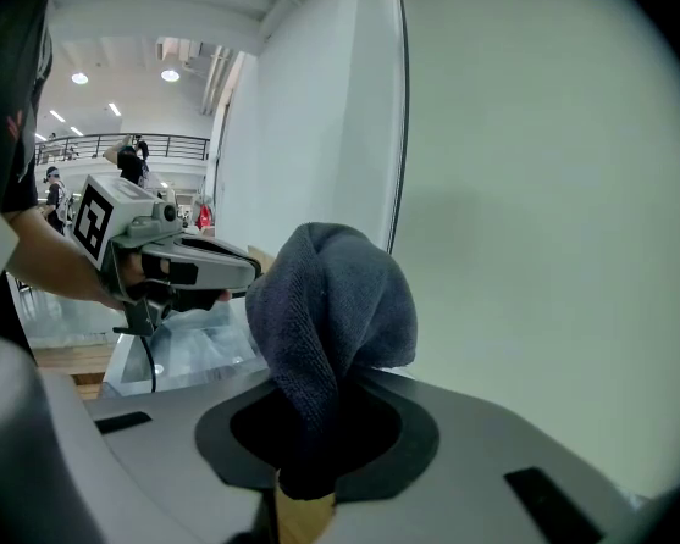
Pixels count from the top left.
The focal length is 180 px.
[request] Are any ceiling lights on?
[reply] Yes, several ceiling lights are lit in the background.
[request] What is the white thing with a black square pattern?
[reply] It is a marker block with a printed black-and-white code, mounted on a hand-held gripper.
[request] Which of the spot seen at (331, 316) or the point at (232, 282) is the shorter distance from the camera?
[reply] spot seen at (331, 316)
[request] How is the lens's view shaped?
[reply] Wide-angle and distorted, with dark corners.
